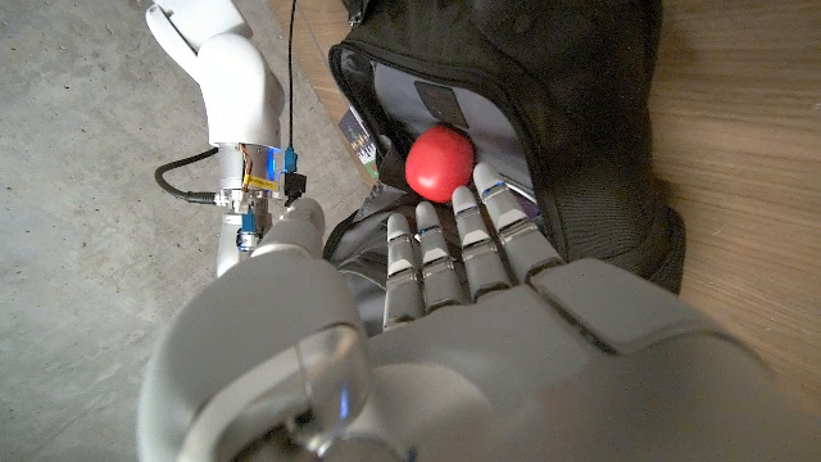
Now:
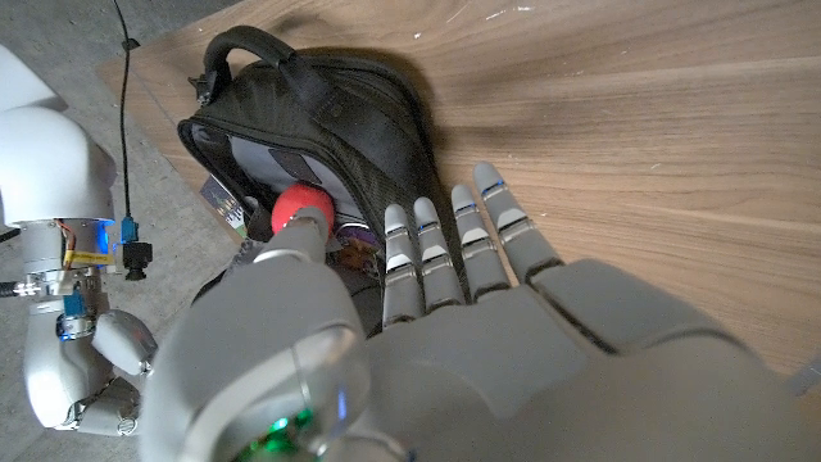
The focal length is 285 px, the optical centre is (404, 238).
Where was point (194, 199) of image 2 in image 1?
[332, 131]
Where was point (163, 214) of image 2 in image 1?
[309, 143]
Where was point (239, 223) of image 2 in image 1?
[368, 160]
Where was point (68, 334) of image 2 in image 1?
[244, 246]
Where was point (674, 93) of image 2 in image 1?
out of view
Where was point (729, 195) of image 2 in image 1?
out of view
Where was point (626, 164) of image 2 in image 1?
out of view
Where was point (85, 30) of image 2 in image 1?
out of view
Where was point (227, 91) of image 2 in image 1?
[381, 7]
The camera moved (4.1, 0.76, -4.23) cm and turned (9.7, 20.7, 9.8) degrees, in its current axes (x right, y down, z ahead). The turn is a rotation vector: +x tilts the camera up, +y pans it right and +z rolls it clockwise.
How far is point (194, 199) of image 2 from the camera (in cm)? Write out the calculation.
Same point in image 1: (332, 131)
Lens distortion: small, but non-square pixels can throw off triangulation
Estimated depth ≈ 88.7 cm
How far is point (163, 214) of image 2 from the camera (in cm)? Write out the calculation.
Same point in image 1: (309, 143)
Lens distortion: small
With the camera's turn undone = (309, 143) rotated by (-9.7, -20.7, -9.8) degrees = (165, 210)
Shift in y = 210 - 214 = -4 px, too small to triangulate
Estimated depth ≈ 83.2 cm
